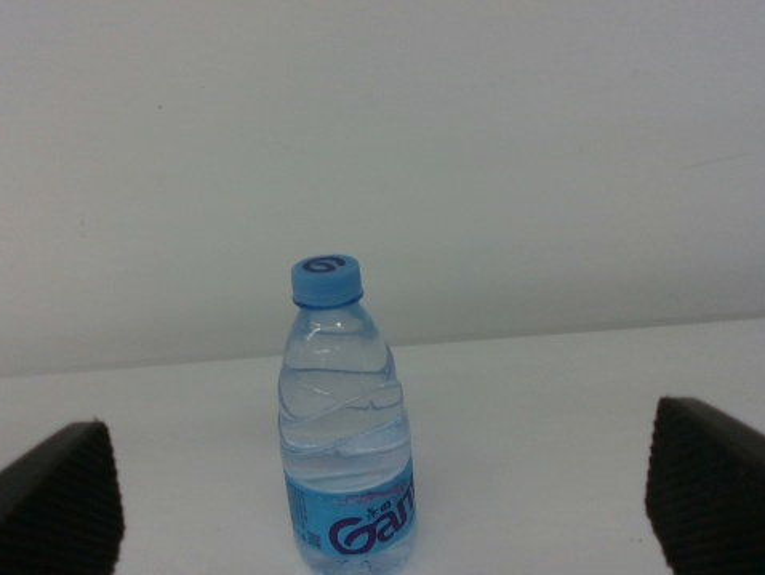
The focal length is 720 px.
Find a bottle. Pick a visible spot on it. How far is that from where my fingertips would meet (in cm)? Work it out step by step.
Where the fingertips would meet: pixel (391, 485), depth ~ 11.9 cm
Bottle: pixel (346, 446), depth ~ 32.4 cm
Forward = object depth - fingertip depth = 32.4 - 11.9 = 20.5 cm
Right of the fingertips ~ -0.7 cm
Down from the fingertips ~ 3.8 cm
Straight-line distance = sqrt(forward**2 + right**2 + down**2) = sqrt(20.5**2 + (-0.7)**2 + 3.8**2) = 20.9 cm
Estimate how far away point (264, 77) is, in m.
0.57
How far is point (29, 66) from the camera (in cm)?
56.1
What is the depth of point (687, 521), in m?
0.11
